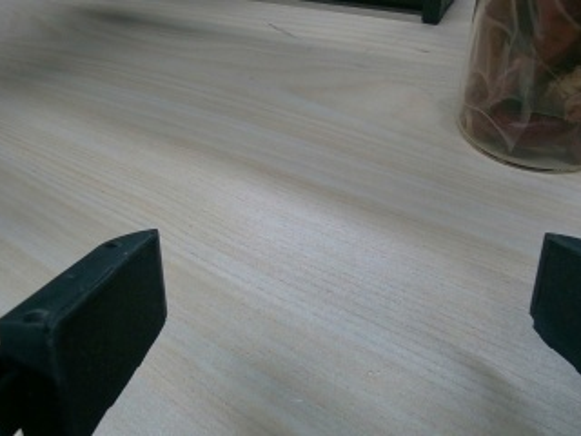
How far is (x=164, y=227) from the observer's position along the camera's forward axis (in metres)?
0.160

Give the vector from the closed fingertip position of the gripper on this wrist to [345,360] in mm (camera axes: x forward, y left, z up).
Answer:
(3, -1, -35)

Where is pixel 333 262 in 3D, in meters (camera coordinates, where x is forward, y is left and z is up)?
(0.137, -0.015, -0.015)

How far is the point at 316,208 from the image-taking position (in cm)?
15.4

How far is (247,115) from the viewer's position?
0.199m

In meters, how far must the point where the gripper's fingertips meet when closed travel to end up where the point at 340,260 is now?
0.027

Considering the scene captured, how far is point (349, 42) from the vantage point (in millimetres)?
228

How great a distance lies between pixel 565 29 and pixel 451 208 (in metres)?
0.065

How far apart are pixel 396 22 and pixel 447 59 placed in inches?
1.96

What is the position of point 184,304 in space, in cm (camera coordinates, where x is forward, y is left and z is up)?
(13.6, 3.6, -2.9)

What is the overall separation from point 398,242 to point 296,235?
0.037 meters

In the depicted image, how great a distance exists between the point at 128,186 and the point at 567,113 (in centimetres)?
17.6

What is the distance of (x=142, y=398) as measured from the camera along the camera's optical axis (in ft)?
0.386

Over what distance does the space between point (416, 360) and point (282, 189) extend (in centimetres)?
8.3

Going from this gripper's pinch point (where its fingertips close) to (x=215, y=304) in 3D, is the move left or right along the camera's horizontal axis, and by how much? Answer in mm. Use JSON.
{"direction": "left", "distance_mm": 40}

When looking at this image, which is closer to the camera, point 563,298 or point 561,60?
point 563,298

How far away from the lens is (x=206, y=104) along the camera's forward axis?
0.211m

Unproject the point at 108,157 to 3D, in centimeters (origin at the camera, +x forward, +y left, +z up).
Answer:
(19.6, 8.8, 2.9)

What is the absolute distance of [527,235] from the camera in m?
0.131

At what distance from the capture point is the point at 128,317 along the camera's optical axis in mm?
73

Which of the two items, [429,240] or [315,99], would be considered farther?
[315,99]

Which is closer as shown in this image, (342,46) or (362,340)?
(362,340)

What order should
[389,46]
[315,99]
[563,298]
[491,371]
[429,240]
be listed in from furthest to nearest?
1. [389,46]
2. [315,99]
3. [429,240]
4. [491,371]
5. [563,298]

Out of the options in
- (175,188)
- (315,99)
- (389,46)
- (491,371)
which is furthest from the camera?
(389,46)

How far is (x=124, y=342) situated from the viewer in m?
0.072

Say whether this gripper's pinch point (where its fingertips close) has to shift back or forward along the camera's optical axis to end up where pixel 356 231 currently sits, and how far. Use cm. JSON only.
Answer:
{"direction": "forward", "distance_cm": 3.2}
